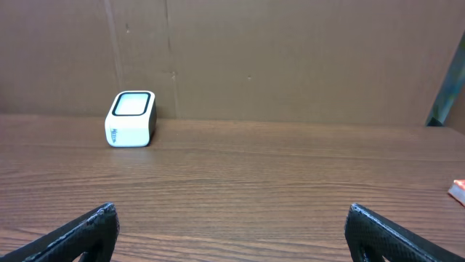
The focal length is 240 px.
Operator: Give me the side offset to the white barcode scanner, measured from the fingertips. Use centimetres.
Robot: My estimate is 20.8 centimeters left.
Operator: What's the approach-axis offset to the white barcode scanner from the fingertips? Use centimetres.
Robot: 38.4 centimeters or so.
